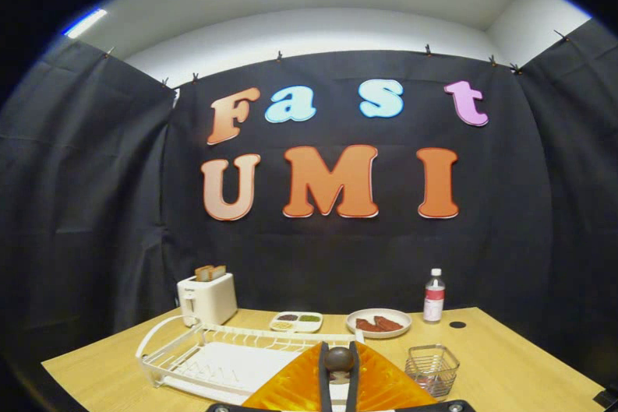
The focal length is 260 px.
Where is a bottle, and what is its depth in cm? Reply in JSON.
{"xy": [433, 296], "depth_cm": 72.3}
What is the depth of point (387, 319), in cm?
75.9
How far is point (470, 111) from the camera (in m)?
0.857
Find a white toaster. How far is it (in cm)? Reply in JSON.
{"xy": [206, 298], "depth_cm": 61.5}
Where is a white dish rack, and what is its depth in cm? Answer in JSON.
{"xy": [197, 359], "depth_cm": 43.2}
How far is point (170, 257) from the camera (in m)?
0.964
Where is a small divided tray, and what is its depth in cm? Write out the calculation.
Location: (296, 322)
Edges: (270, 322), (322, 322)
Size in pixels = 322 - 270 = 52 px
Actual size ~ 15.8 cm
Depth = focal length * actual size / size in pixels = 260 * 15.8 / 52 = 79.0 cm
